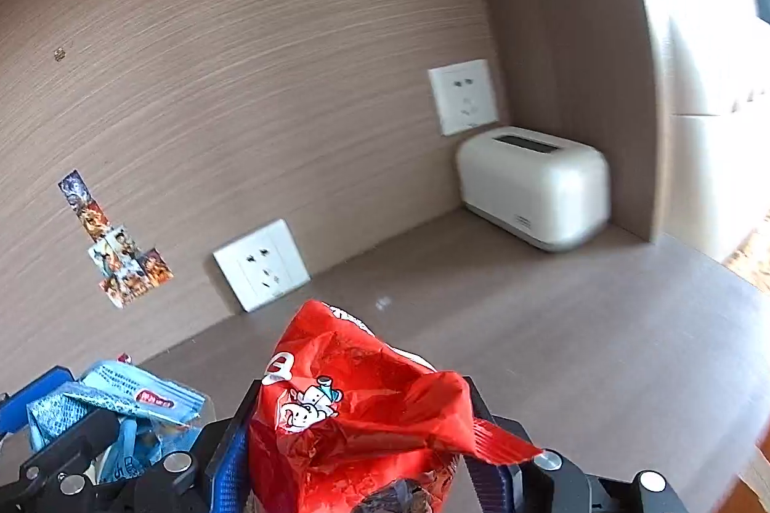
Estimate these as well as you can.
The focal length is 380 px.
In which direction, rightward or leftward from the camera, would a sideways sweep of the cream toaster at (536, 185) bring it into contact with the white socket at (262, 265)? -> Leftward
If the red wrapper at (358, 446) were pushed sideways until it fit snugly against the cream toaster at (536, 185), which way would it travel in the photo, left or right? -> Right
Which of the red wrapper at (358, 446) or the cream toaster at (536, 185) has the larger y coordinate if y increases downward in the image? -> The red wrapper
